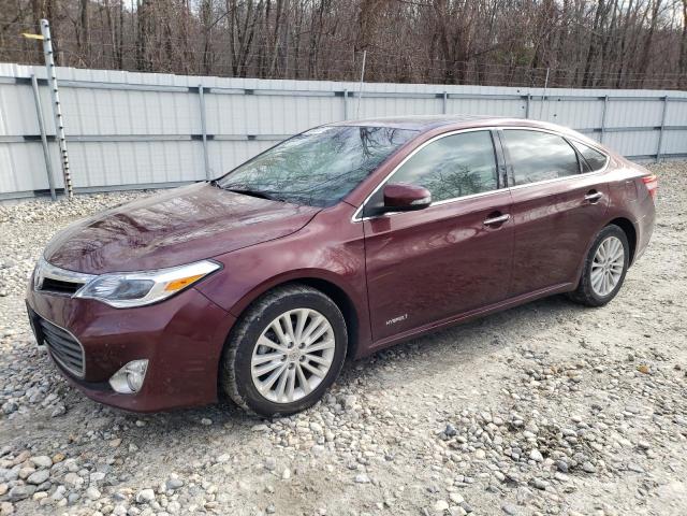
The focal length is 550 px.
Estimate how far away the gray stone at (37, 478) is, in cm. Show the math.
Endpoints: (26, 482), (49, 473)
True span ≈ 11.5 cm
Span in pixels = √((49 − 26)² + (482 − 473)²) = 25 px
Distance from the camera = focal length × true span / span in pixels = 550 × 11.5 / 25 = 253.0 cm
